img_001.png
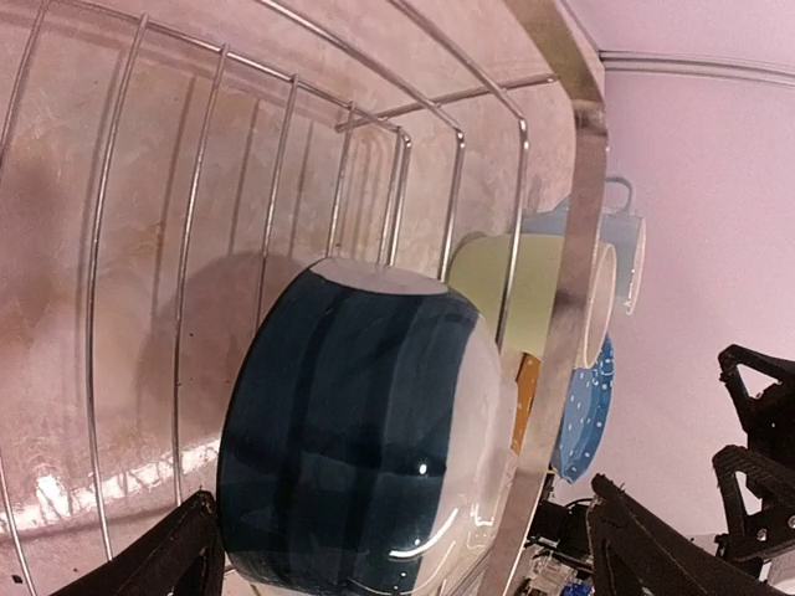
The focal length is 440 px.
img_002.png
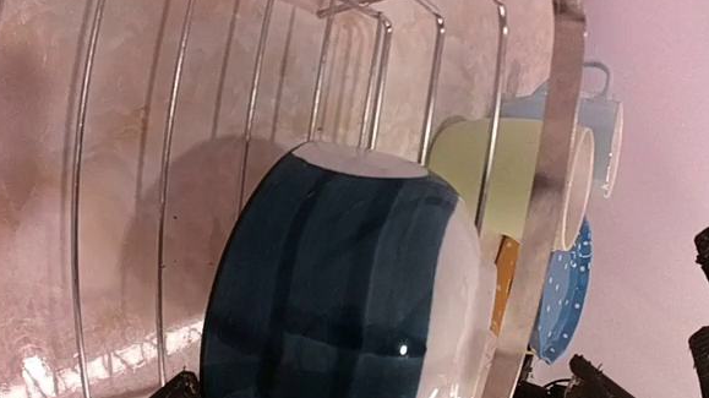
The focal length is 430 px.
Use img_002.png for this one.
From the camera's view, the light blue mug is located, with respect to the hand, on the right.
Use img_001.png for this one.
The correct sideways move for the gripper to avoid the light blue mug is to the left.
